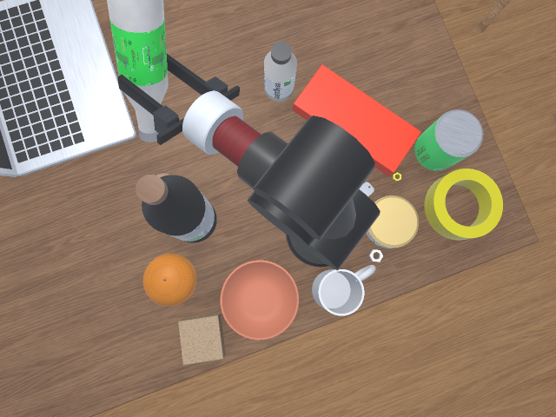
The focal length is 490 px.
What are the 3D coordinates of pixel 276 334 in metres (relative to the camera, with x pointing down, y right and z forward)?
(0.195, -0.002, 0.754)

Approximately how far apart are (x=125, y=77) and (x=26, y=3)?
0.395 metres

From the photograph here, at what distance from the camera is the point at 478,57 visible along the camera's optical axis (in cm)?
157.4

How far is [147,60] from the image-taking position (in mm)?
574

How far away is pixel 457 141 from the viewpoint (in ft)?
2.362

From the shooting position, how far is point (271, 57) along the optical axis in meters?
0.713

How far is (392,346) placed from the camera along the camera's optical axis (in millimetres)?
1447

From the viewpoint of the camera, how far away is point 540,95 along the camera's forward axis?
1561mm

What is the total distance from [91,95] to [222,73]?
0.222m

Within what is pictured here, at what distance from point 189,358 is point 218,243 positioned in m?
0.184

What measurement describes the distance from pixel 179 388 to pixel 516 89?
4.612 ft

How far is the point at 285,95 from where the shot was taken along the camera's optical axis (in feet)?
2.660

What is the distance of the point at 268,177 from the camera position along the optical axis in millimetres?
471

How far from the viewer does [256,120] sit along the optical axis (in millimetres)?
831

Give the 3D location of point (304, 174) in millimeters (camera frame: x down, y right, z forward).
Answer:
(-32, 25, 453)

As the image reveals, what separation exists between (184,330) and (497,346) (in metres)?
1.099

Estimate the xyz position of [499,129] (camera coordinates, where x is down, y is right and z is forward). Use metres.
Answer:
(-0.253, 0.712, 1.543)
